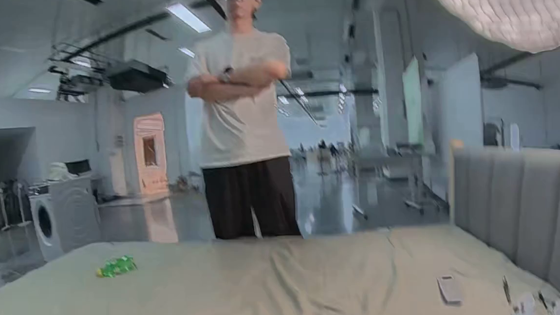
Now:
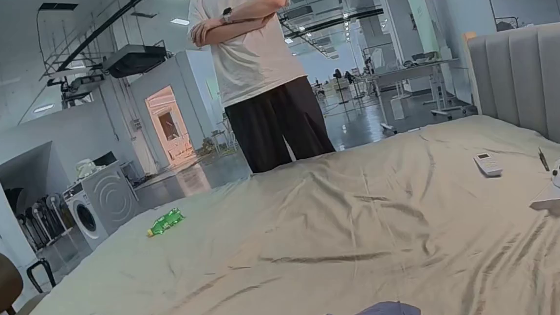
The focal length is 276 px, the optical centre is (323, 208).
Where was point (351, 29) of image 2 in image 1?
[345, 103]
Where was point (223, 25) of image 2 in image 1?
[220, 83]
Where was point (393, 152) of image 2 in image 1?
[357, 252]
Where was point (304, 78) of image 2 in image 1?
[285, 157]
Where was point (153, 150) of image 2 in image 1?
[128, 172]
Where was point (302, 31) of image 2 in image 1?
[299, 94]
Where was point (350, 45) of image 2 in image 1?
[341, 118]
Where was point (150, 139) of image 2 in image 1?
[128, 161]
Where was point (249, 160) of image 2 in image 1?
[214, 224]
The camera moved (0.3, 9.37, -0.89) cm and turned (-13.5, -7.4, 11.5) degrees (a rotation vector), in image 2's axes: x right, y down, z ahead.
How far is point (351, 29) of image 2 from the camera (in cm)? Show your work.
In image 1: (345, 103)
Lens distortion: too large to triangulate
Estimated depth ≈ 595.7 cm
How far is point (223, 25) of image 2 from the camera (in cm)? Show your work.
In image 1: (220, 83)
Lens distortion: too large to triangulate
Estimated depth ≈ 89.9 cm
